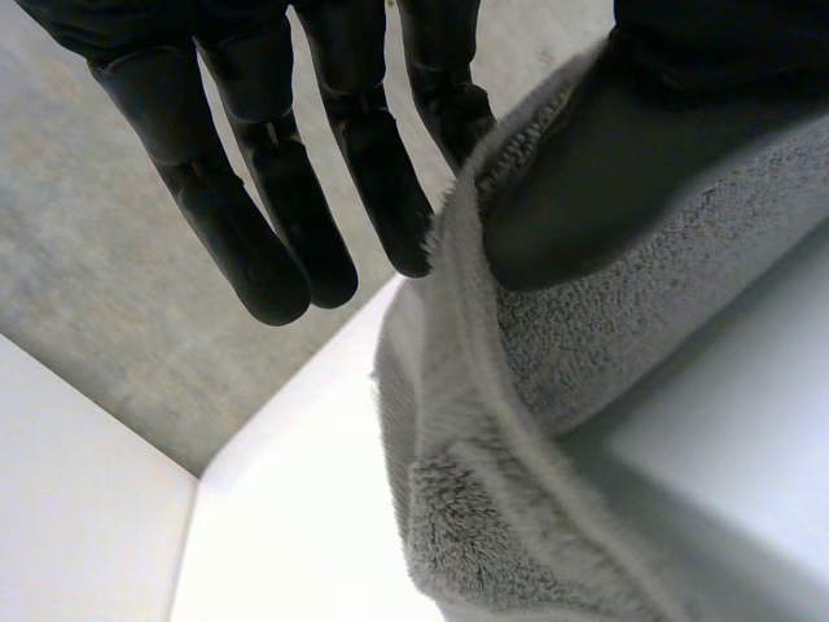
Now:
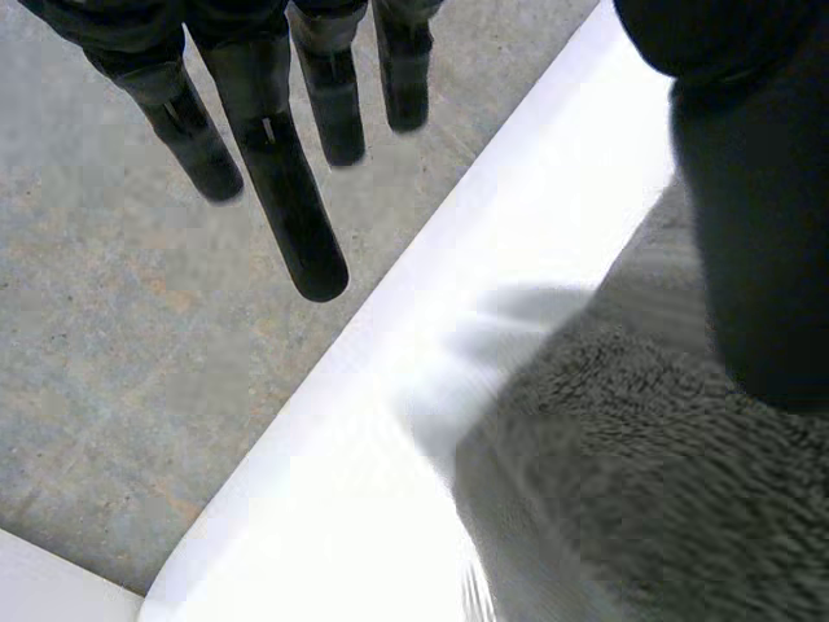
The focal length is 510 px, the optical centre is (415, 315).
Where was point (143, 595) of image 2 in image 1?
[196, 477]
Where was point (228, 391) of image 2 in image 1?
[274, 341]
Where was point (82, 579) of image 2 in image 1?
[160, 458]
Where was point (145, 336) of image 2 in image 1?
[222, 293]
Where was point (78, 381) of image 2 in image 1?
[171, 319]
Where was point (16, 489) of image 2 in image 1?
[119, 389]
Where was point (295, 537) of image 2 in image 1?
[332, 430]
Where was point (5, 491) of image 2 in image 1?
[113, 390]
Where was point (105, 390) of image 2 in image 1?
[189, 328]
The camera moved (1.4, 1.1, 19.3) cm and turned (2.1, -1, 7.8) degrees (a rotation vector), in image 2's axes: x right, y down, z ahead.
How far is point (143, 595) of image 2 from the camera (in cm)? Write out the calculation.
In image 1: (196, 477)
Lens distortion: small
Corrected for the turn = (196, 477) rotated by (-2.1, 1, -7.8) degrees = (229, 525)
Disparity in x = 229 - 143 = 86 px
Pixels from centre = 229 - 415 = -186 px
Depth = (focal length * move right - pixels from centre * move ahead) / disparity = (510 * 1.4 - (-186) * 19.3) / 86 = (714 - (-3589.8)) / 86 = 4303.8 / 86 = 50.0 cm
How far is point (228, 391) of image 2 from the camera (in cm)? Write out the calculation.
In image 1: (274, 341)
Lens distortion: small
Corrected for the turn = (274, 341) rotated by (-2.1, 1, -7.8) degrees = (289, 378)
Disparity in x = 289 - 228 = 61 px
Pixels from centre = 289 - 415 = -126 px
Depth = (focal length * move right - pixels from centre * move ahead) / disparity = (510 * 1.4 - (-126) * 19.3) / 61 = (714 - (-2431.8)) / 61 = 3145.8 / 61 = 51.6 cm
